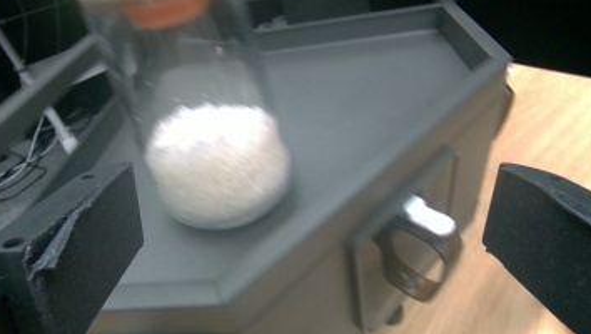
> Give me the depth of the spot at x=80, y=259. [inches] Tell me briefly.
About 2.6 inches from the camera.
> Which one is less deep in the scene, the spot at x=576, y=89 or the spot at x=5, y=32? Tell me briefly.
The spot at x=576, y=89, it seems.
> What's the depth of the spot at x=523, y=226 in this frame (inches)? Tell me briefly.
Depth: 3.2 inches.
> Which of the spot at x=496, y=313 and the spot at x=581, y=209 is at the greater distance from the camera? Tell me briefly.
The spot at x=496, y=313, by depth.
